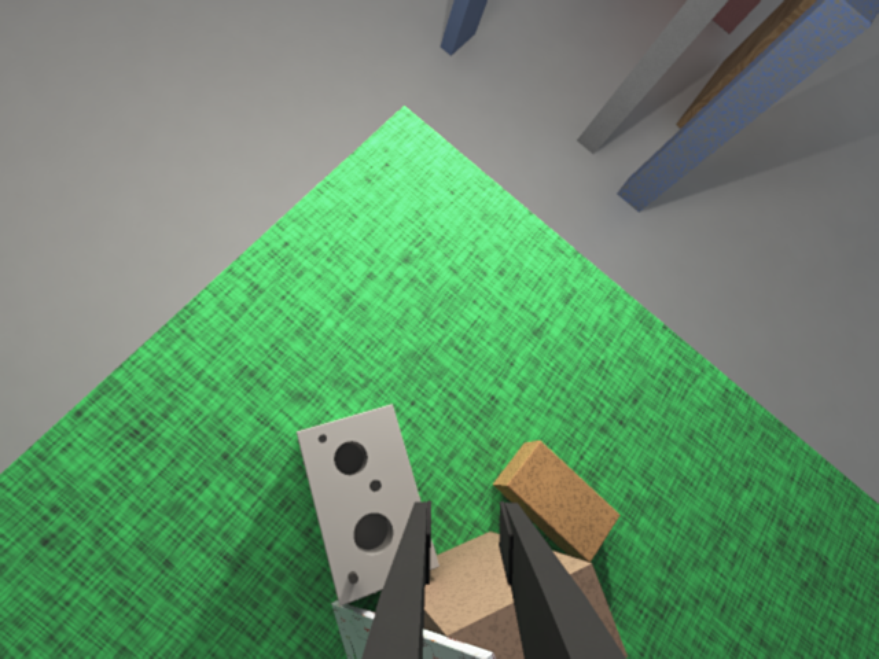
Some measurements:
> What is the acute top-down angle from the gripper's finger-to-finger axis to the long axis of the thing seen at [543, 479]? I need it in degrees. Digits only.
41
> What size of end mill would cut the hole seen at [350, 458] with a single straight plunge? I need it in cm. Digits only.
2.4
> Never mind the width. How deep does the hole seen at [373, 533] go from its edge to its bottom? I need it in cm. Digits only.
2.8
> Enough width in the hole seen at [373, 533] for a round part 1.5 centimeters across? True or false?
True
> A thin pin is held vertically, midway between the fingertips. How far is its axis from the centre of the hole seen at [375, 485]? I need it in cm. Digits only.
0.9
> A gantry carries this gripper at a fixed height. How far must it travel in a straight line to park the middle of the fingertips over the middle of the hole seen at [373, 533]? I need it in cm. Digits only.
2.5
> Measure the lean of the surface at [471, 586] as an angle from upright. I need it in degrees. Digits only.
0
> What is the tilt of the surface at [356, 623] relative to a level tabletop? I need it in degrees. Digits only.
74
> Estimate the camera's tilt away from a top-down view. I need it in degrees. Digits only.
21
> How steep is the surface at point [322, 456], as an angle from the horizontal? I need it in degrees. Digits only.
0
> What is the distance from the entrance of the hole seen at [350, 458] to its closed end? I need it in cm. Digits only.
3.1
